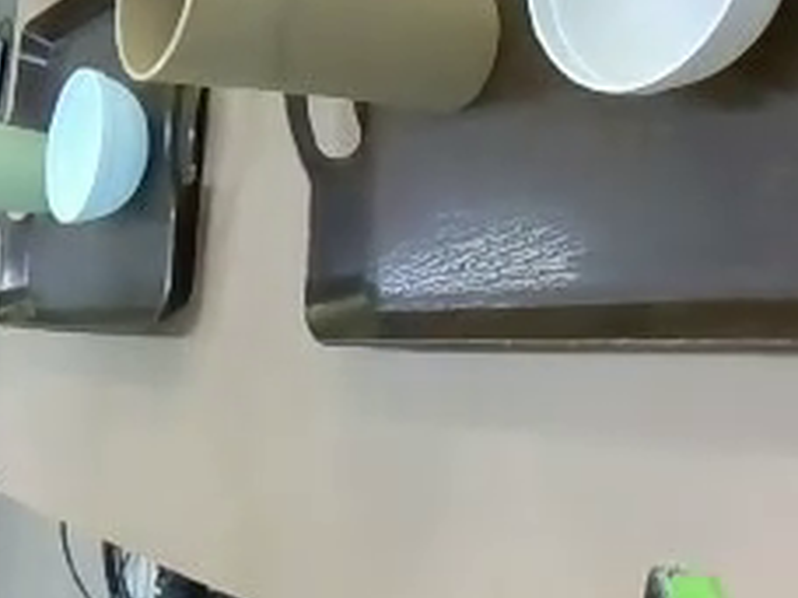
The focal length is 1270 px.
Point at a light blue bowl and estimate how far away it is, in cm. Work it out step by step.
Position in the image: (99, 127)
Edge pixels: (98, 75), (98, 218)
Size in pixels = 218 - 75 = 143 px
Actual size: about 10.2 cm
Depth = focal length * actual size / size in pixels = 1270 * 10.2 / 143 = 90.6 cm
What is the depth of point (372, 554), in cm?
63.4
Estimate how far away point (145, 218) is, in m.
0.923
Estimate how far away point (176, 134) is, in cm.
88.1
